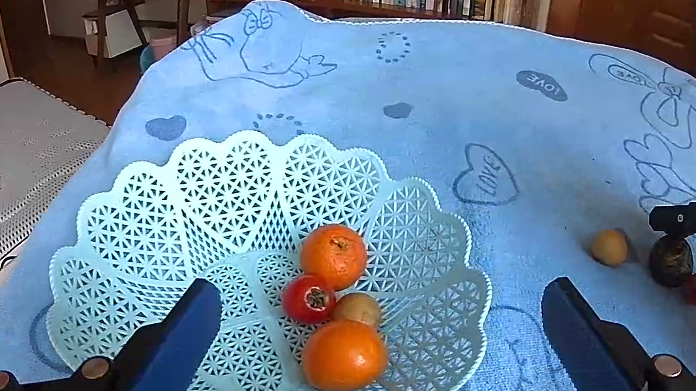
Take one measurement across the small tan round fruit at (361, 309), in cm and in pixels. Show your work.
True span: about 2.4 cm
Edges: (335, 305), (381, 313)
Span in the image = sqrt((381 - 335)^2 + (313 - 305)^2) = 47 px
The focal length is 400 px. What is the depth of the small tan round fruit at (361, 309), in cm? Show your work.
Depth = focal length * true span / span in the image = 400 * 2.4 / 47 = 20.4 cm
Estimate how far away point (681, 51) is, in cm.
117.7
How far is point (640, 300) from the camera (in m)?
0.22
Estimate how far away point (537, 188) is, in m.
0.32
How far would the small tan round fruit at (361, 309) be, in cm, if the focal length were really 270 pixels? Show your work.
Depth = focal length * true span / span in the image = 270 * 2.4 / 47 = 13.8 cm
